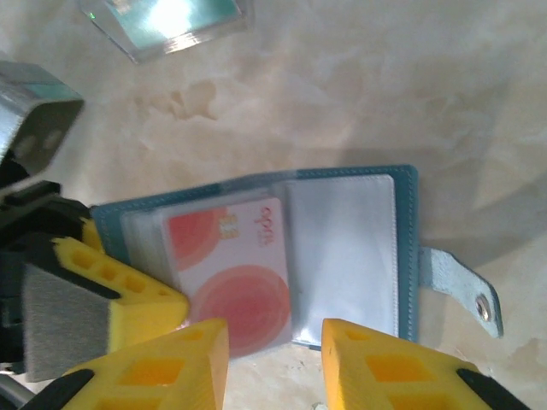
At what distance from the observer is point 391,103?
0.177 m

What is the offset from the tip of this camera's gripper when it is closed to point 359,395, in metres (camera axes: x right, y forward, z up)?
(0.014, -0.035, 0.002)

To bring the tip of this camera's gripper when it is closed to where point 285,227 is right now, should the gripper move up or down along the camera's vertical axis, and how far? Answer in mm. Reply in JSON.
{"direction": "up", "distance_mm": 25}

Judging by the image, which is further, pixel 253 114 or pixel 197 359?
pixel 253 114

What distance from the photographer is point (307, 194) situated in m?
0.174

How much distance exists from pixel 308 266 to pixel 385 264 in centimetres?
4.0

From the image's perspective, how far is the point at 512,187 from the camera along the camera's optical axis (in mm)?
154

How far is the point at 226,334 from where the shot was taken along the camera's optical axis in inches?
3.50

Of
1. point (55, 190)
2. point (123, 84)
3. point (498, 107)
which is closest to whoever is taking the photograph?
point (498, 107)

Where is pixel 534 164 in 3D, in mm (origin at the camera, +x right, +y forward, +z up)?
(118, 151, 20)

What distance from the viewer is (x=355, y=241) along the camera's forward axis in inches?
6.62

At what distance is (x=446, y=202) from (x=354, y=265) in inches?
2.17

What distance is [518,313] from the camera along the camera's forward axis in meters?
0.153

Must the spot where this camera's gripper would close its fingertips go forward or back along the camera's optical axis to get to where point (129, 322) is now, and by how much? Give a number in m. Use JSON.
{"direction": "forward", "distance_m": 0.045}

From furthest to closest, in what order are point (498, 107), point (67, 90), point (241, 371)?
point (241, 371), point (498, 107), point (67, 90)

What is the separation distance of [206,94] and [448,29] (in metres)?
0.147

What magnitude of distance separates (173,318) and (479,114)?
0.573 feet

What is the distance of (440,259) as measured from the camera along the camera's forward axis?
16.2 cm

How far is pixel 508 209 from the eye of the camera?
155 mm

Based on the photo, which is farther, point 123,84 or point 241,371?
point 123,84

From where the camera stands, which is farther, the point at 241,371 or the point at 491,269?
the point at 241,371

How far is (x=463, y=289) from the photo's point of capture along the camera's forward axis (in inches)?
5.96

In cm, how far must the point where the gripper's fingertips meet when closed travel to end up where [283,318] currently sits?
8.8

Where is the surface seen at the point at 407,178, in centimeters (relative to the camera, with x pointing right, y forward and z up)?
(6.2, 15.5, 1.4)

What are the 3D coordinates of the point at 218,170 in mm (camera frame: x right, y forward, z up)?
(-37, 224, 25)

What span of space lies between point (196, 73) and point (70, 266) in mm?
154

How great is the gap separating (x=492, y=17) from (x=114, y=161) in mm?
260
